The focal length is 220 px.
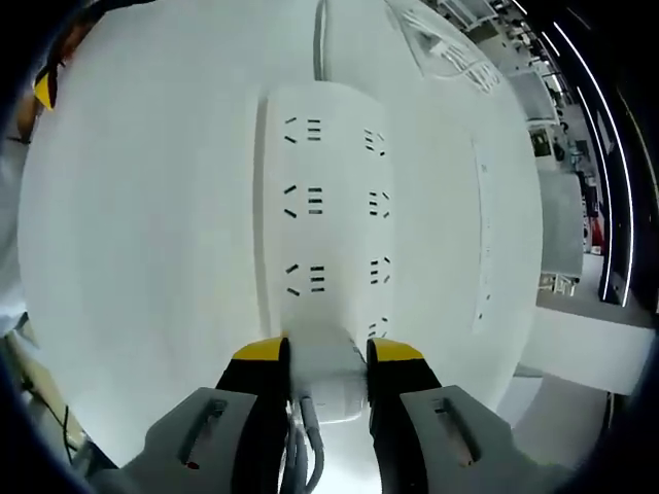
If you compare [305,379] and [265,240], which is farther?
[265,240]

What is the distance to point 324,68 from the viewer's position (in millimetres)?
151

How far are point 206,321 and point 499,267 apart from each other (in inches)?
16.77

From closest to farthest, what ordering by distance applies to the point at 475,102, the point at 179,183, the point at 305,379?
the point at 305,379
the point at 179,183
the point at 475,102

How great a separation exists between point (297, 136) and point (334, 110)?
0.03m

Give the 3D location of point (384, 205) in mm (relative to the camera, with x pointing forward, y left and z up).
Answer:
(146, -39, 28)

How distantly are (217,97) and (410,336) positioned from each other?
0.28 metres

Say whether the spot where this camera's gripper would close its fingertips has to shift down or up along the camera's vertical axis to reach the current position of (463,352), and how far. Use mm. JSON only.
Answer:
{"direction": "down", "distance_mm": 116}

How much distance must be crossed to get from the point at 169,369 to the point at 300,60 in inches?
11.24

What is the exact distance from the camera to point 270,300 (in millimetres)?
136

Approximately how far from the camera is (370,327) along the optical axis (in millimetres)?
143

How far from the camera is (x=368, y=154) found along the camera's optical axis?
137mm

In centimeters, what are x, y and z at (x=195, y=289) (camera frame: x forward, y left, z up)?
(12.7, 9.1, -3.0)

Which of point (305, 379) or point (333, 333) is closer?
point (305, 379)

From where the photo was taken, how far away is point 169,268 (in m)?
0.12

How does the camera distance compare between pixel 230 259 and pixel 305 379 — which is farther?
pixel 230 259

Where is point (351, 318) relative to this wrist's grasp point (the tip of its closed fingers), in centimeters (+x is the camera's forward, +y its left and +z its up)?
(0.9, -0.4, 0.8)

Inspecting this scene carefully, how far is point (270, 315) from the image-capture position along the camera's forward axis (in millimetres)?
144

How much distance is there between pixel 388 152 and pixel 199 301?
0.18 metres

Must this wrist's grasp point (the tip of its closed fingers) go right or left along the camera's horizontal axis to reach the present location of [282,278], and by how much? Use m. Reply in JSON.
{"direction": "left", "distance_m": 0.038}

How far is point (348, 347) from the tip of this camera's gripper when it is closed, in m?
0.02

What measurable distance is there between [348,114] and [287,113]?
42mm

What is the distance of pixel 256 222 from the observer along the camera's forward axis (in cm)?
14.1

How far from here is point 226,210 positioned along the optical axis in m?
0.13

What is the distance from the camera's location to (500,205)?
0.957ft

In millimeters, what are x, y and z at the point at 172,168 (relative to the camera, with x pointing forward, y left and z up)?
(115, 107, 53)

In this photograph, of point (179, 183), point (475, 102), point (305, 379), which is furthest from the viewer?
point (475, 102)
